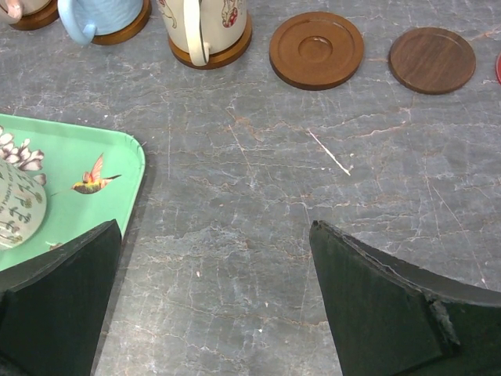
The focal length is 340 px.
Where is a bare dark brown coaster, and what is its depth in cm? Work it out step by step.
Pixel: (317, 43)
Edges: (269, 50), (363, 50)
Apparent span = 363 − 269 = 94 px
True span ≈ 10.8 cm
Depth = focal length × true span / apparent span = 340 × 10.8 / 94 = 39.1 cm
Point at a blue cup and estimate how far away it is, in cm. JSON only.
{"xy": [91, 17], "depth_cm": 42.0}
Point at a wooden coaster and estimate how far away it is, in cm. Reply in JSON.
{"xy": [432, 55], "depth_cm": 38.1}
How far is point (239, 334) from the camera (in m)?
0.315
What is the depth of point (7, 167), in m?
0.323
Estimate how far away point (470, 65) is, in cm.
37.0
